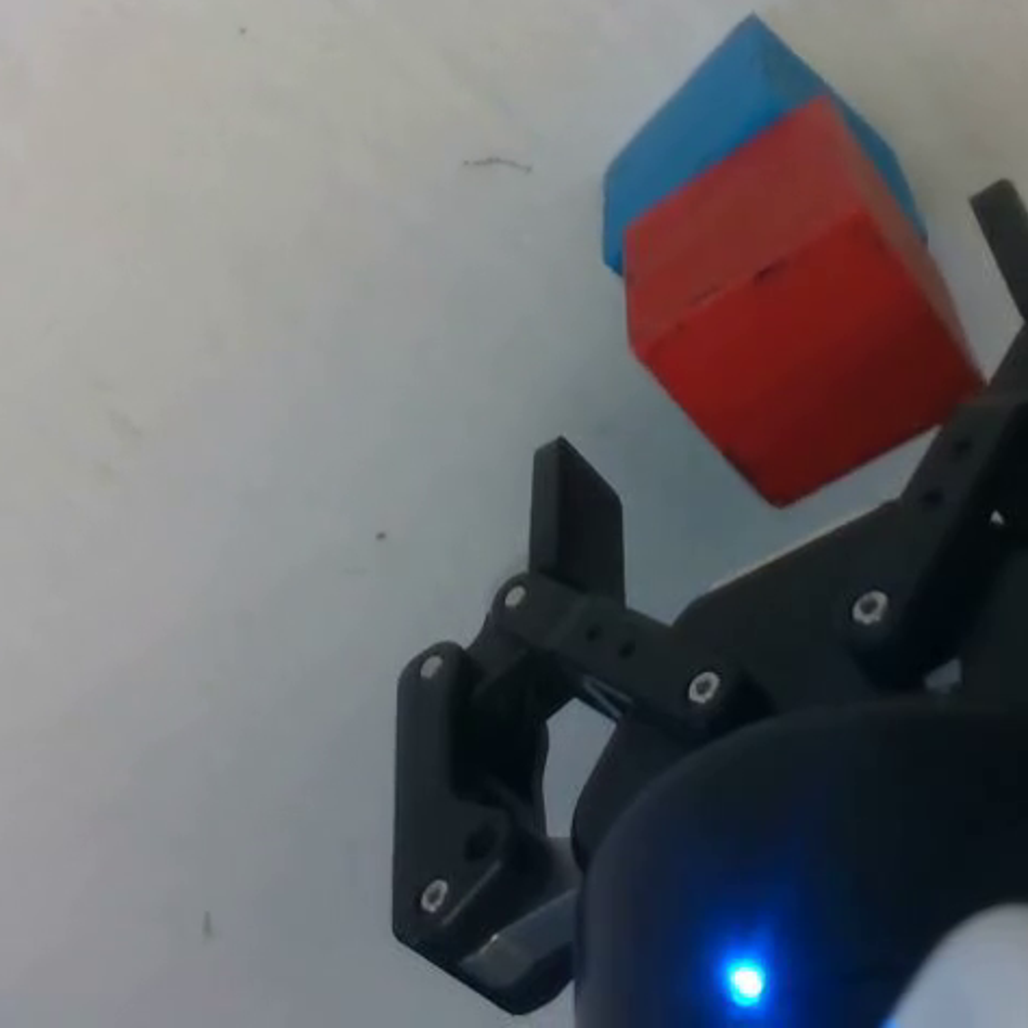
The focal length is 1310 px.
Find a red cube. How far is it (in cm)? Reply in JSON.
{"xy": [788, 300], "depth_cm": 23.2}
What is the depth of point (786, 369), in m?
0.241
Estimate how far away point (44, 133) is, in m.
0.315
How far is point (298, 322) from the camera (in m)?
0.348
